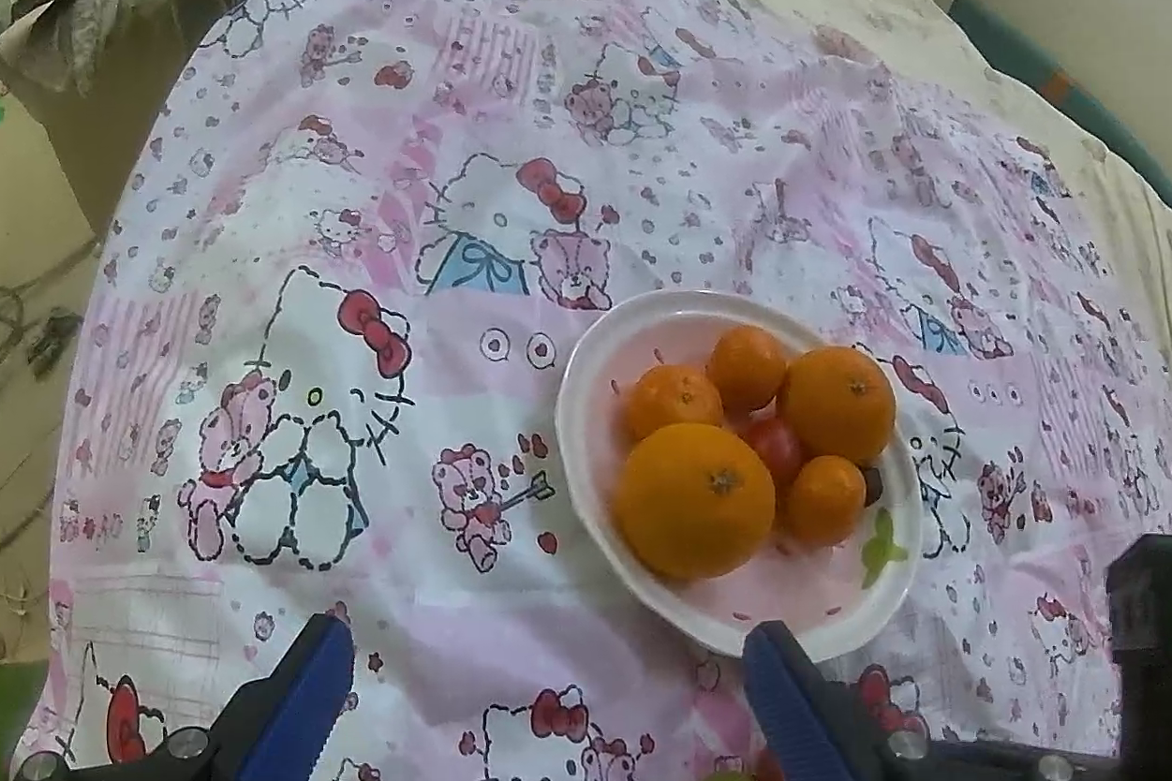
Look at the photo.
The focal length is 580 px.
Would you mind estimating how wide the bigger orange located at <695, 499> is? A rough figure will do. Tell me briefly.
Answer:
0.06m wide.
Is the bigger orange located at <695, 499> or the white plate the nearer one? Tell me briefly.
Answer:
The bigger orange is closer.
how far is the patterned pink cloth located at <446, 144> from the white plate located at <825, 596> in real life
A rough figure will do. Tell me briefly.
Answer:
Somewhere around 0.35m.
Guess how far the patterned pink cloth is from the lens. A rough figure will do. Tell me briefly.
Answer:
Approximately 0.33m.
